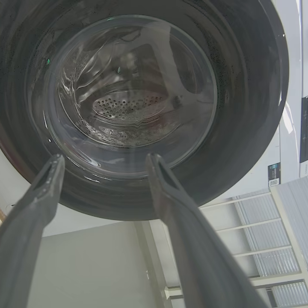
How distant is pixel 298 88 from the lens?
0.411 m

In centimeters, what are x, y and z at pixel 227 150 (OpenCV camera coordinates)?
(13.0, -0.7, 41.4)

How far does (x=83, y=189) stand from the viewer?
1.457 feet

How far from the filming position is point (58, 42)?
0.997ft

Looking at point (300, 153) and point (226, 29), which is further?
point (300, 153)

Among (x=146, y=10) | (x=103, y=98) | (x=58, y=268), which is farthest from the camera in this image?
(x=58, y=268)

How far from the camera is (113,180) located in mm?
454

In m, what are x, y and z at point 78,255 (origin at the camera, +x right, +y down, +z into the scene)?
(-0.327, 0.448, 0.884)

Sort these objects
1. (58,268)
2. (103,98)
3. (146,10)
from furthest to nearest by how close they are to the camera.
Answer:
(58,268) → (103,98) → (146,10)

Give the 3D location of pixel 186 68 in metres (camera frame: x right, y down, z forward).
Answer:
(0.054, -0.145, 0.369)

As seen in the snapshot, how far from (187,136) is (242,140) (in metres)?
0.092

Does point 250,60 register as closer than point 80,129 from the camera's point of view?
Yes

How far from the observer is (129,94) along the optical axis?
420 millimetres

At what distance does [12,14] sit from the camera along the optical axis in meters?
0.251

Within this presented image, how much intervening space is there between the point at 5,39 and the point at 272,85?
402 millimetres

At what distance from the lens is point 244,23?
0.294 meters

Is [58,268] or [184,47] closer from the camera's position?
[184,47]

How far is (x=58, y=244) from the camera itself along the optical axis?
789 mm

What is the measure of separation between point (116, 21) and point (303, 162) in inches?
18.61

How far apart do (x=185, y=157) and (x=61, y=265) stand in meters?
0.682

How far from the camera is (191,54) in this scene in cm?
34.5

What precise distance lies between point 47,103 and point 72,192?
19.7 centimetres

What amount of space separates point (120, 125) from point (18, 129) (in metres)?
0.210
